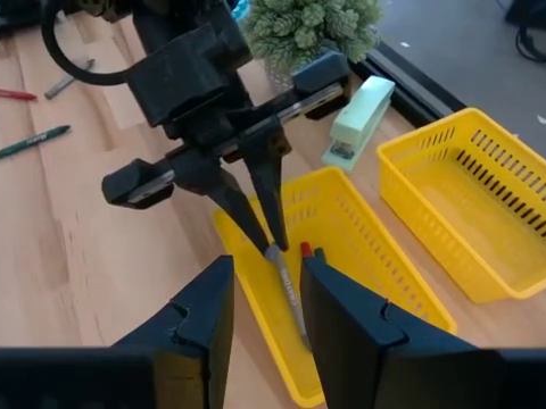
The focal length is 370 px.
- Euclidean distance the red crayon at (307, 247) to pixel (149, 99): 18.9 centimeters
- estimated depth of pixel (149, 99): 19.4 centimeters
- depth to pixel (149, 270): 31.8 centimeters
- more distant: pixel (524, 22) or the red crayon at (307, 247): Pixel (524, 22)
- pixel (321, 181) range from camera: 31.4 centimeters
